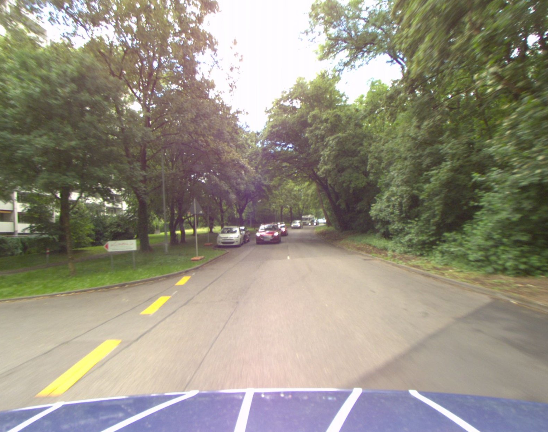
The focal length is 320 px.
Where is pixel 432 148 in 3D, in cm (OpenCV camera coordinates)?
(593, -254, 1273)

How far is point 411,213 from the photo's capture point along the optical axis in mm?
16226

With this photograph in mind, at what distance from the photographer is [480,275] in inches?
365

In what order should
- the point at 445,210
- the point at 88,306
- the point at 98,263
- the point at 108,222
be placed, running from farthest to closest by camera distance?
the point at 108,222
the point at 98,263
the point at 445,210
the point at 88,306

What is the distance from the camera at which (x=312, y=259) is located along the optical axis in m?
15.8

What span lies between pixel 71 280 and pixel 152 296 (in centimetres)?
517

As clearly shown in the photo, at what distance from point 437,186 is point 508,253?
3.46 m

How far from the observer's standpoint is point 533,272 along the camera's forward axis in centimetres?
795

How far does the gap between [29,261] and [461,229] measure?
875 inches

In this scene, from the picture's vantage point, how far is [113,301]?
7544mm

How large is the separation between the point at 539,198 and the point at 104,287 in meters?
11.2

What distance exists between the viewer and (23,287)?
9.25 meters

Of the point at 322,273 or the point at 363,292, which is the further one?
the point at 322,273

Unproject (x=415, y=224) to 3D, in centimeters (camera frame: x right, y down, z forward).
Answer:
(614, 42, 1458)

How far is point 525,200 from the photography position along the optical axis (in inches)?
308

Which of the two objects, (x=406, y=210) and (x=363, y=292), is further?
(x=406, y=210)

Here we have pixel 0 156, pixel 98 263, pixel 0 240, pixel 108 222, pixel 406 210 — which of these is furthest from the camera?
pixel 108 222

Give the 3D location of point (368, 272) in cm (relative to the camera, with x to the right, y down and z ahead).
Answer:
(316, 198, 1110)

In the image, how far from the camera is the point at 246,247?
22.5 m

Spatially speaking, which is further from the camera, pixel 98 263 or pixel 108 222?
pixel 108 222

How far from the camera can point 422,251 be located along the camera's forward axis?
12.8 m

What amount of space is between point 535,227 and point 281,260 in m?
9.78

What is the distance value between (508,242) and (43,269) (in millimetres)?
18747
